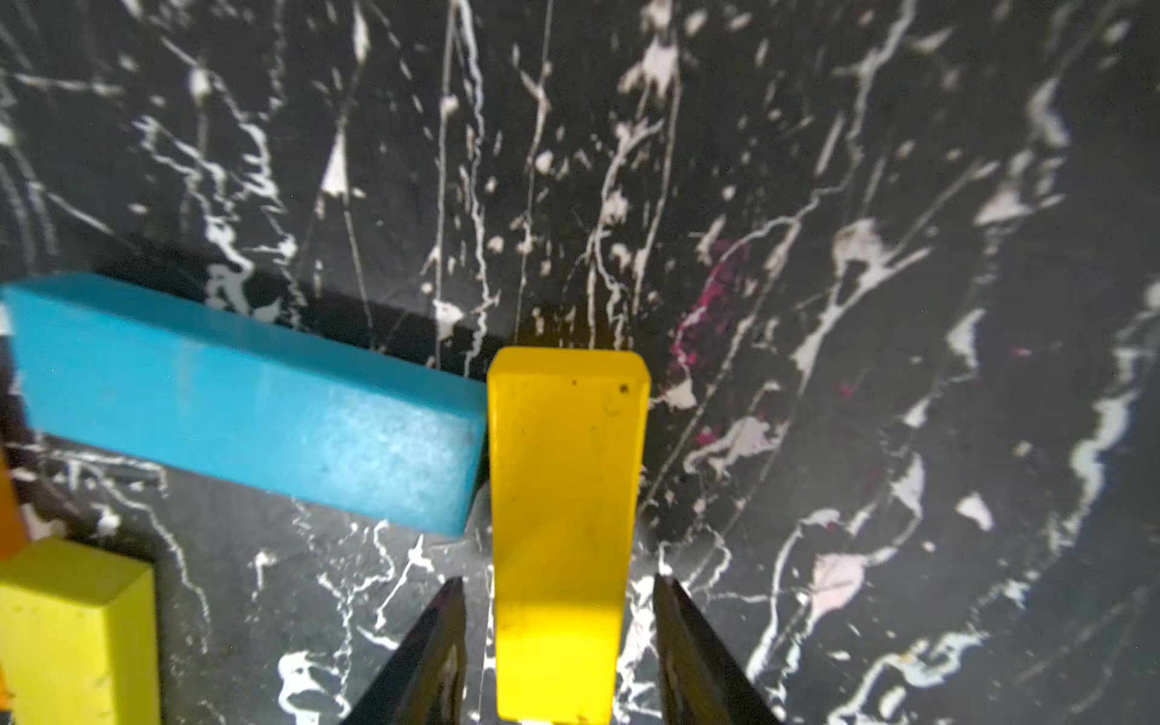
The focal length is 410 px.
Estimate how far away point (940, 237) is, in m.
0.08
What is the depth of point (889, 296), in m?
0.08
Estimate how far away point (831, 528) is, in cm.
10.0
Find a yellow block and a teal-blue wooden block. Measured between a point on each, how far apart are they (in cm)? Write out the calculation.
Yellow block: at (565, 399), depth ≈ 7.3 cm
Teal-blue wooden block: at (179, 383), depth ≈ 7.7 cm
Offset in the image plane ≈ 7.4 cm
Depth offset = 7.7 − 7.3 = 0.4 cm
Straight-line distance = √(offset in the image plane² + depth offset²) = √(7.4² + 0.4²) = 7.4 cm
